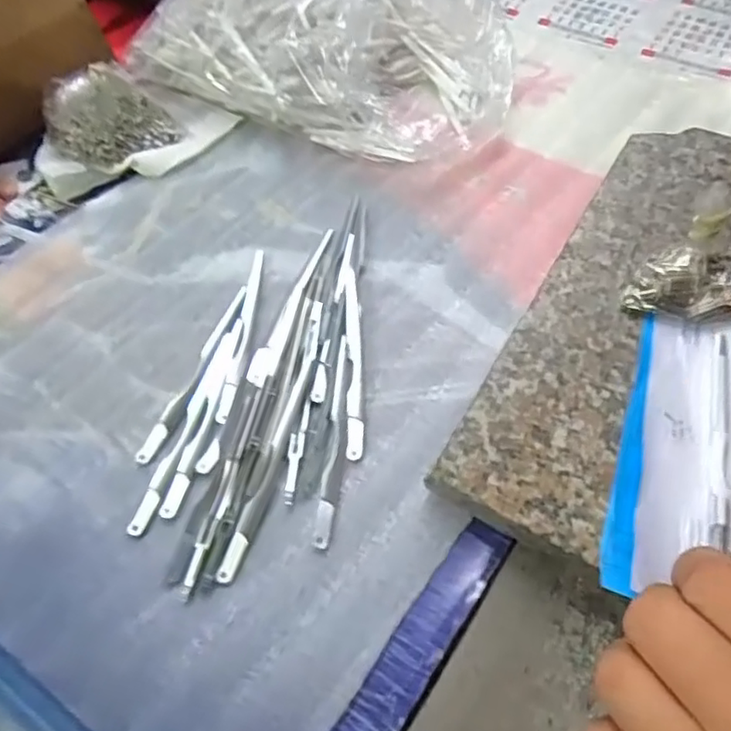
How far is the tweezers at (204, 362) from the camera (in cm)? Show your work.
Edges: (246, 291), (139, 465)
Real size across the view ≈ 10.4 cm
Size in pixels = sqrt((246 - 139)^2 + (465 - 291)^2) = 204 px
Focal length ≈ 620 px
Distance from the camera = focal length * real size / size in pixels = 620 * 10.4 / 204 = 31.6 cm
